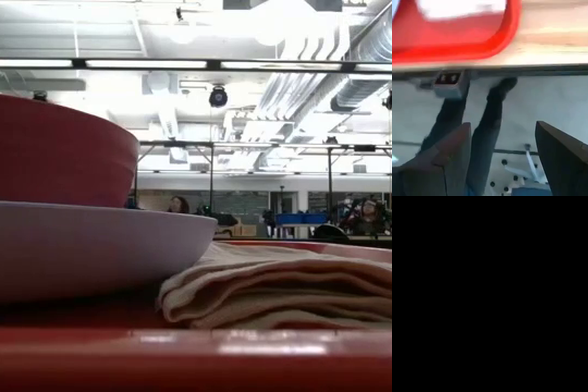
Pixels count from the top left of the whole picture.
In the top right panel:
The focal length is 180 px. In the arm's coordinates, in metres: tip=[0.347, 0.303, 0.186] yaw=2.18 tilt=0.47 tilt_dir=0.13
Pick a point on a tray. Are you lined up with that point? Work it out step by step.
Tray: pixel (445, 40)
Where the gripper would land: (525, 18)
Error right in the picture ≈ -0.119 m
Error up in the picture ≈ -0.039 m
Picture right, in the arm's axes = (cos(yaw), sin(yaw)) = (cos(2.18), sin(2.18)) = (-0.572, 0.820)
Picture up, in the arm's axes = (-sin(yaw), cos(yaw)) = (-0.820, -0.572)
Move = error right × picture right + error up × picture up = -0.119 × (-0.572, 0.820) + (-0.039) × (-0.820, -0.572) = (0.100, -0.075) m
Target = tip + move = (0.347, 0.303) + (0.100, -0.075) = (0.447, 0.228) m
Distance to move = √(0.100² + (-0.075)²) = 0.125 m
Lined up (within 0.02 m)? 0.125 ≥ 0.02, so no
